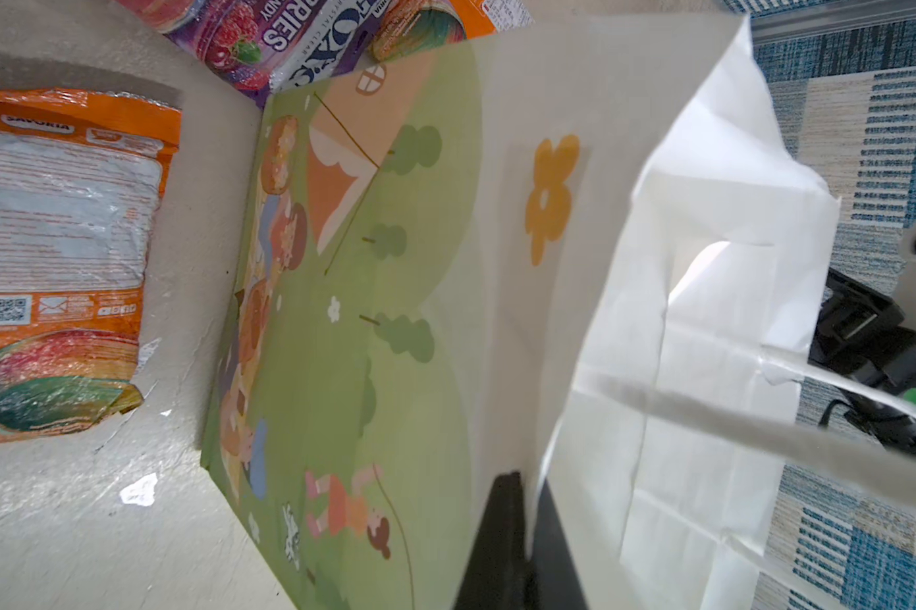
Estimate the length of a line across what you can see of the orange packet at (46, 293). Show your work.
Actual span ≈ 14.5 cm
Endpoints: (46, 90), (46, 434)
Span in the image = 434 − 90 = 344 px
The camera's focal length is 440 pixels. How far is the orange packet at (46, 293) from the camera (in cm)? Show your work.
Distance = focal length × actual span ÷ span in the image = 440 × 14.5 ÷ 344 = 18.5 cm
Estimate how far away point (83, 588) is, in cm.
23.8
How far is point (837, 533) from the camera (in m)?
0.636
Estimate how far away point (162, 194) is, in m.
0.229
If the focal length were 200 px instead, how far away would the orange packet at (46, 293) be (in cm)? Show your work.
Distance = focal length × actual span ÷ span in the image = 200 × 14.5 ÷ 344 = 8.4 cm
